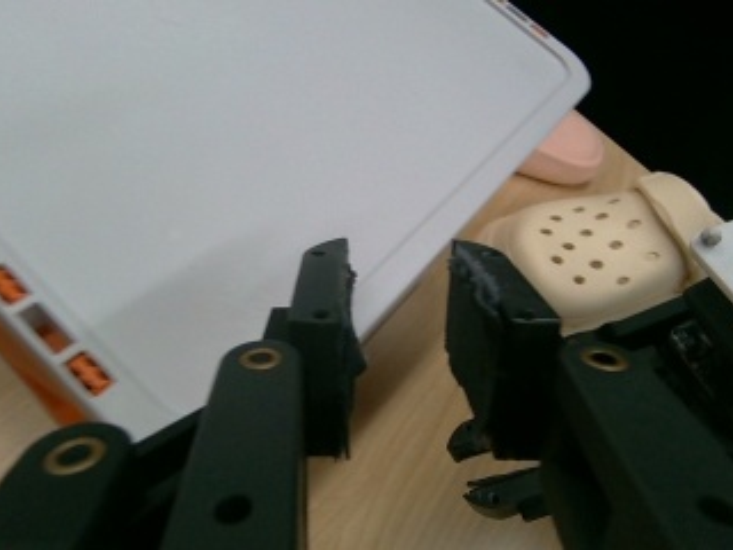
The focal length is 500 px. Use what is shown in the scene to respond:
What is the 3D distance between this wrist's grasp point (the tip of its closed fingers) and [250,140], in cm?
6.7

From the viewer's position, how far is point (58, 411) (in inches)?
7.66

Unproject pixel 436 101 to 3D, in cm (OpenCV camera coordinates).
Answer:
(2.6, -6.4, 18.4)

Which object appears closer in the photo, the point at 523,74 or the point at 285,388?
the point at 285,388

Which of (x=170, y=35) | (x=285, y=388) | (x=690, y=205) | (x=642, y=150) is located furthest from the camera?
(x=642, y=150)

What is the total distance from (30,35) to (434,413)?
0.271m

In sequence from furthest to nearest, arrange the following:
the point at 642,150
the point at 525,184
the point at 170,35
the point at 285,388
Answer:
the point at 642,150
the point at 525,184
the point at 170,35
the point at 285,388

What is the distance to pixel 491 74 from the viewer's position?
0.206 m

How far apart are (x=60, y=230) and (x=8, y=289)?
0.060 feet

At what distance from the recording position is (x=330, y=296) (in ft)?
0.276

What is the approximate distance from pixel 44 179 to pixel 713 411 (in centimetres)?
22.2

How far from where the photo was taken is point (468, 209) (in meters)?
0.161

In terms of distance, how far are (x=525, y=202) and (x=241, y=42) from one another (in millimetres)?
335

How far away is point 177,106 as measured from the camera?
0.142 metres

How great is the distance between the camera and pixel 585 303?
0.321 meters

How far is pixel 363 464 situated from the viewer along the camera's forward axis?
0.281m

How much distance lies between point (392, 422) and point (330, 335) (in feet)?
0.782

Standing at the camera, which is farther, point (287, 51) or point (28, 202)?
point (287, 51)

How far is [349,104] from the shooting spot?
16.8cm

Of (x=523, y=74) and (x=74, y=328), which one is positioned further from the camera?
(x=523, y=74)

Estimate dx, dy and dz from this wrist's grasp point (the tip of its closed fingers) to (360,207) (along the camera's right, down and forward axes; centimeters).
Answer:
(-0.8, -2.2, 3.5)

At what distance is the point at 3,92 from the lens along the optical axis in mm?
124

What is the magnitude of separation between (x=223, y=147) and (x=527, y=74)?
0.142 meters

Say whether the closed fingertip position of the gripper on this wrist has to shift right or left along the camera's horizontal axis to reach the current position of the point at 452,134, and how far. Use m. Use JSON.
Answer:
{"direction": "right", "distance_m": 0.024}

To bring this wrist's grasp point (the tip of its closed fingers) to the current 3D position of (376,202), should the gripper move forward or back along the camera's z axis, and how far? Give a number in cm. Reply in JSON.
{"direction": "forward", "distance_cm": 3.8}

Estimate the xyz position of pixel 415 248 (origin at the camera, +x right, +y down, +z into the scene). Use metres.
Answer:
(0.014, -0.008, 0.146)

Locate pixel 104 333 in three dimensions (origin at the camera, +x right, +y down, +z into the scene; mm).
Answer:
(-57, 13, 105)
